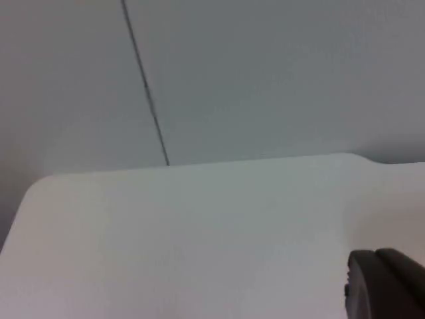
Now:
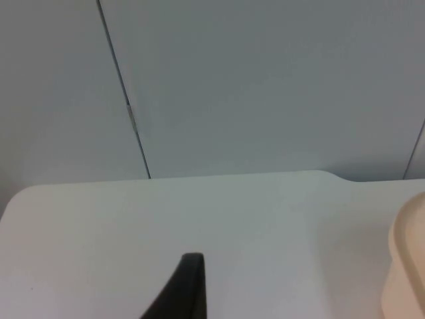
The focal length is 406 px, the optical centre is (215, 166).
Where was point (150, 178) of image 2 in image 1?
[168, 165]
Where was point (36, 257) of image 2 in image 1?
[55, 248]
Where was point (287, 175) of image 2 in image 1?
[312, 159]
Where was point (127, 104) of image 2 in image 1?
[144, 86]
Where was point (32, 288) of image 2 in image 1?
[51, 280]
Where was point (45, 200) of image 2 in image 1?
[62, 189]
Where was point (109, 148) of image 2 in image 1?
[125, 134]
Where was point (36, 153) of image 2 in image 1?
[52, 141]
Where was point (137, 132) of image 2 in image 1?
[155, 117]
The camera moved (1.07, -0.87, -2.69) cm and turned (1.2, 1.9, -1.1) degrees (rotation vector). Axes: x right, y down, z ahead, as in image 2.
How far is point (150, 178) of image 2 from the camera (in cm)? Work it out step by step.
In image 1: (168, 165)
Lens distortion: small
With the camera's turn undone = (168, 165) rotated by (-1.2, -1.9, 1.1) degrees = (154, 172)
Disparity in y = 172 − 178 = -6 px, too small to triangulate
Depth ≈ 65.0 cm
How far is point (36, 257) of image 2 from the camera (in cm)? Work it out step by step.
In image 1: (55, 248)
Lens distortion: small
With the camera's turn undone = (55, 248) rotated by (-1.2, -1.9, 1.1) degrees = (37, 255)
Disparity in y = 255 − 257 = -2 px, too small to triangulate
Depth ≈ 55.9 cm
